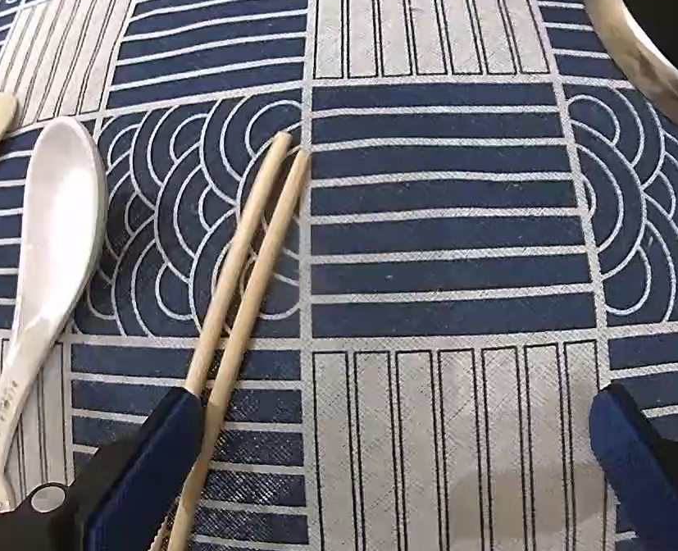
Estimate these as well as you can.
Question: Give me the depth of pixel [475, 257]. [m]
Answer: 0.124 metres from the camera.

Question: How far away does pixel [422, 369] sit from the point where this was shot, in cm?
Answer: About 11.9 centimetres.

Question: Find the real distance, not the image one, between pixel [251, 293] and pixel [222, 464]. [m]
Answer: About 0.045 metres, straight-line.

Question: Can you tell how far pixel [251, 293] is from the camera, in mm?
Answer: Pixel [251, 293] sits about 128 millimetres away.

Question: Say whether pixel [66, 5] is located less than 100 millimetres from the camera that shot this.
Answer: No.

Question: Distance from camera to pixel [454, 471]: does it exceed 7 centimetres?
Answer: Yes.

